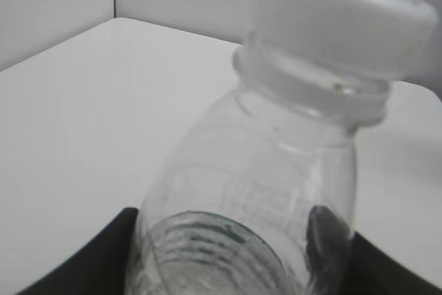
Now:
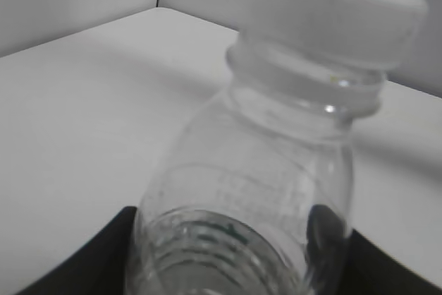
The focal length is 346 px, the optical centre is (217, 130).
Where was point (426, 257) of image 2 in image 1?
hidden
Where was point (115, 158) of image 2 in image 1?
[75, 194]
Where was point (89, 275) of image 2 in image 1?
on the gripper
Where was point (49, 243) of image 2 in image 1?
[14, 288]
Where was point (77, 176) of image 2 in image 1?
[37, 217]
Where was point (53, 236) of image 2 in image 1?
[17, 280]
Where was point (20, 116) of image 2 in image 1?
out of view
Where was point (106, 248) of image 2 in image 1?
on the gripper
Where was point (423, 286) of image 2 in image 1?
on the gripper
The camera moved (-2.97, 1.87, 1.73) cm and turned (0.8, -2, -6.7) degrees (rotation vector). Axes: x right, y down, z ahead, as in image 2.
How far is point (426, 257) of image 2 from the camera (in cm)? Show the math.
Same point in image 1: hidden, so can't triangulate
Depth by eye ~ 21.9 cm
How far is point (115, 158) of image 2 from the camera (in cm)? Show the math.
Same point in image 1: (75, 194)
Lens distortion: small
Without the rotation = (75, 194) rotated by (-0.8, 2, 6.7) degrees = (82, 182)
Shift in x = 82 - 115 = -33 px
Pixels from centre = 82 - 217 = -135 px
Depth = (focal length * move right - pixels from centre * move ahead) / shift = (346 * (-2.97) - (-135) * 1.73) / (-33) = (-1027.62 - (-233.55)) / (-33) = -794.07 / (-33) = 24.1 cm
